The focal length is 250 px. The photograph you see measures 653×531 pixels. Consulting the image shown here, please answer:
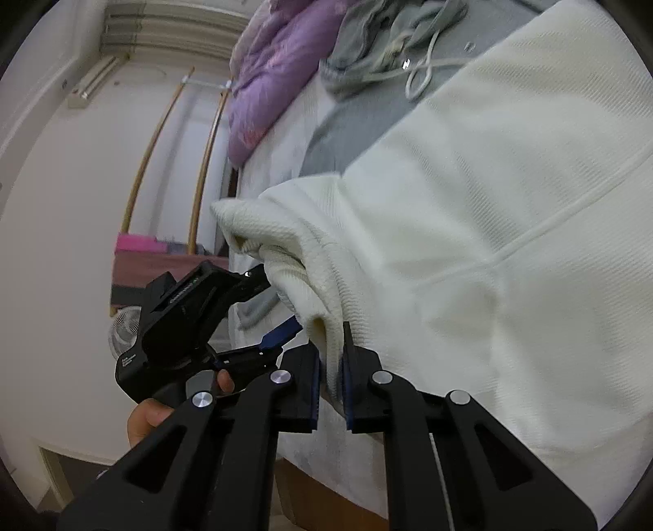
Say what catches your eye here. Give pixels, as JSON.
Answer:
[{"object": "grey hooded garment", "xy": [388, 45]}]

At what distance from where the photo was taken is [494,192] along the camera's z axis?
0.572 ft

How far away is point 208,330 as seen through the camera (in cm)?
17.3

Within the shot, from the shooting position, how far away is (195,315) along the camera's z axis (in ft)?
0.545

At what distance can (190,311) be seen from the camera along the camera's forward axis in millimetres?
163

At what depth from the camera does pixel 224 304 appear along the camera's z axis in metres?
0.182
